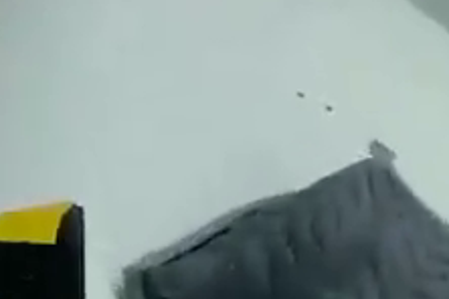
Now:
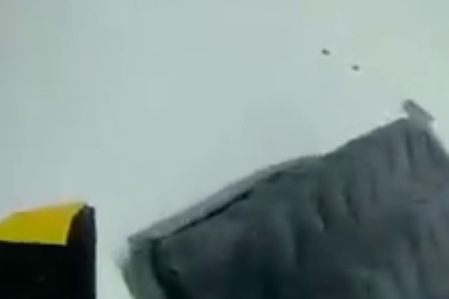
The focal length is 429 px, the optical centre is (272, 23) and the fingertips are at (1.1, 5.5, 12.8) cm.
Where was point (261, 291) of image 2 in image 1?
out of view
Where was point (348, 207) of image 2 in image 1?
[314, 237]
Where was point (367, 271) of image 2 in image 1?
[332, 294]
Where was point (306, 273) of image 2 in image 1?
[278, 298]
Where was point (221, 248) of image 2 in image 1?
[204, 278]
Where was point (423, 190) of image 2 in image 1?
[385, 222]
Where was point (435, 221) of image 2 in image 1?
[397, 248]
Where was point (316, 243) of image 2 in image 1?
[286, 273]
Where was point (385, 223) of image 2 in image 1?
[349, 251]
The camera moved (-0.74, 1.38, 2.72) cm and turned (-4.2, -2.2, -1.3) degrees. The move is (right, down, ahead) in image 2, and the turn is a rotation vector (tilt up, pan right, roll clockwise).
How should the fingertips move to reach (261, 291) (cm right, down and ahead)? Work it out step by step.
In image 1: out of view, so can't triangulate
Depth ~ 14.7 cm
Right of the camera ~ -0.4 cm
Down from the camera ~ 10.7 cm
Offset = (right, down, depth) - fingertips = (-0.4, 10.7, 14.7) - (1.1, 5.5, 12.8) = (-1.5, 5.2, 1.9) cm
Would the fingertips close on that exact spot? no
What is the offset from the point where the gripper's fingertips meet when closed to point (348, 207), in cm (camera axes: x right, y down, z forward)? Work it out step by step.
In image 1: (314, 237)
Lens distortion: too large to triangulate
Depth ~ 19.1 cm
Right of the camera ~ 3.7 cm
Down from the camera ~ 8.8 cm
Offset = (right, down, depth) - fingertips = (3.7, 8.8, 19.1) - (1.1, 5.5, 12.8) = (2.6, 3.3, 6.3) cm
Would the fingertips close on that exact spot? no
